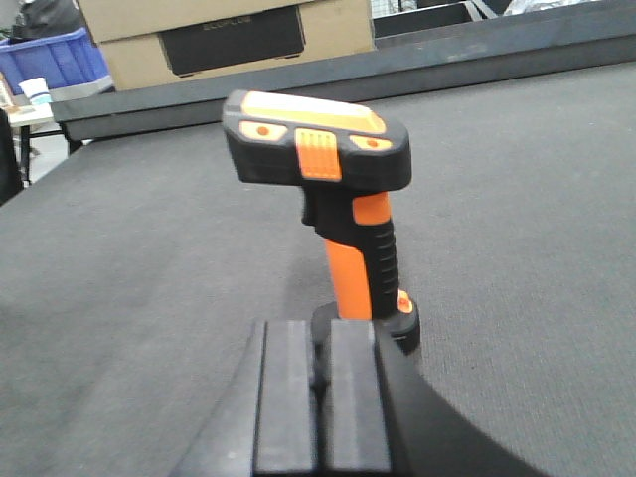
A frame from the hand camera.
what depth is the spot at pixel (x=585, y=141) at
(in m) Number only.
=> 0.560
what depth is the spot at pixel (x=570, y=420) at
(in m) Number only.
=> 0.274
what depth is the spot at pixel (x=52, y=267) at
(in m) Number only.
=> 0.547
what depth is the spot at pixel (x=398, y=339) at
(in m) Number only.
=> 0.329
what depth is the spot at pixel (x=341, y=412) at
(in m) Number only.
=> 0.083
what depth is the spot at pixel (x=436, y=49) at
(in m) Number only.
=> 0.797
